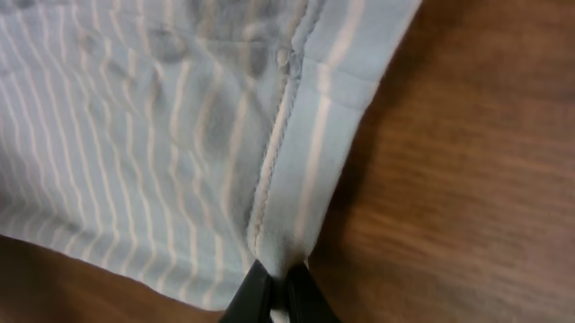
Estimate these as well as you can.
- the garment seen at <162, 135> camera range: 10 centimeters
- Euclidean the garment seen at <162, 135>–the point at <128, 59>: 3 centimeters
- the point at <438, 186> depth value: 7 centimeters
